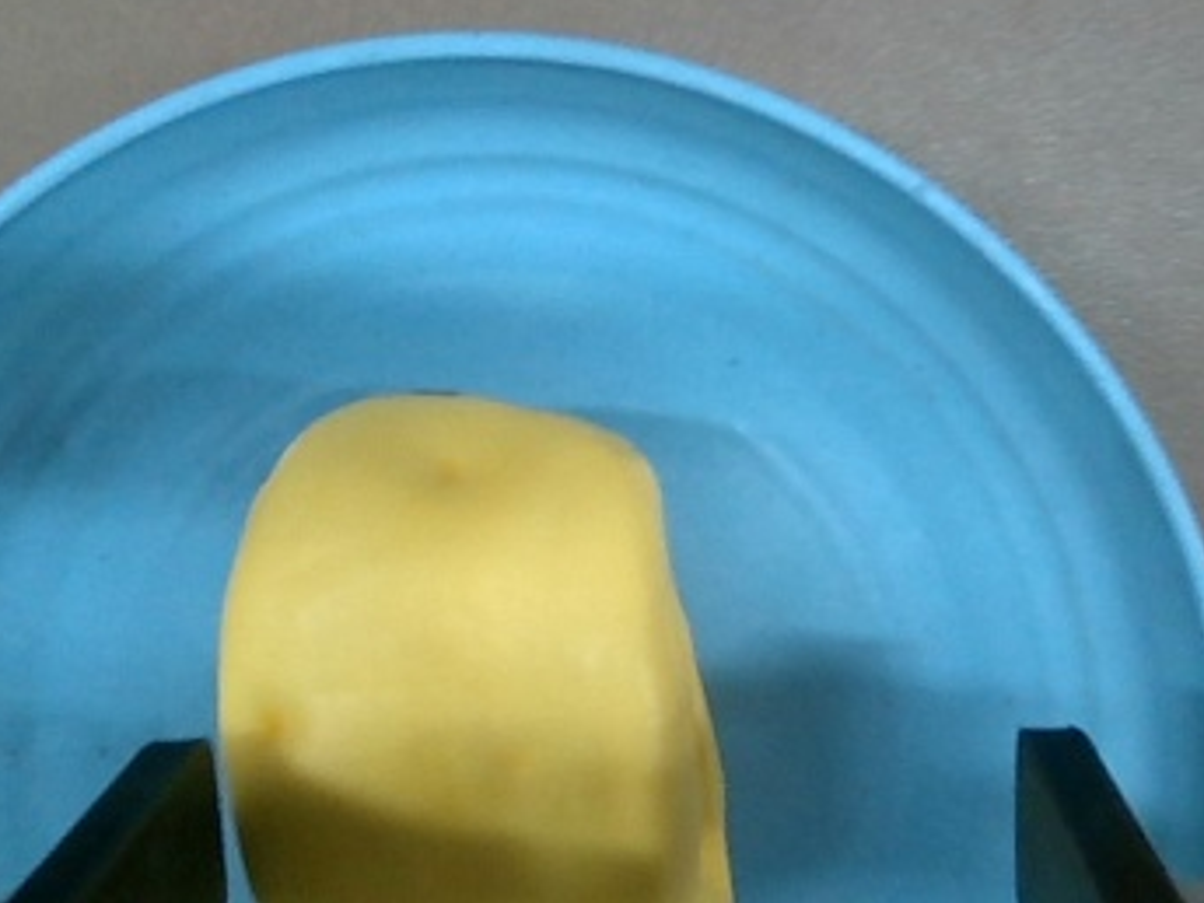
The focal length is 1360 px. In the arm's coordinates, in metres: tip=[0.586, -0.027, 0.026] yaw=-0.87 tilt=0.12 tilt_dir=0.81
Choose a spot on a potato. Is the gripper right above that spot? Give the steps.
Potato: pixel (474, 764)
Spot straight below the gripper: (623, 789)
Error right in the picture ~ -0.013 m
Error up in the picture ~ 0.011 m
Picture right, in the arm's axes = (cos(yaw), sin(yaw)) = (cos(-0.87), sin(-0.87)) = (0.645, -0.764)
Picture up, in the arm's axes = (-sin(yaw), cos(yaw)) = (0.764, 0.645)
Move = error right * picture right + error up * picture up = -0.013 * (0.645, -0.764) + 0.011 * (0.764, 0.645) = (0.000, 0.017) m
Target = tip + move = (0.586, -0.027) + (0.000, 0.017) = (0.586, -0.010) m
Length of the move = sqrt(0.000**2 + 0.017**2) = 0.017 m
Lined up (within 0.02 m)? 0.017 < 0.02, so yes
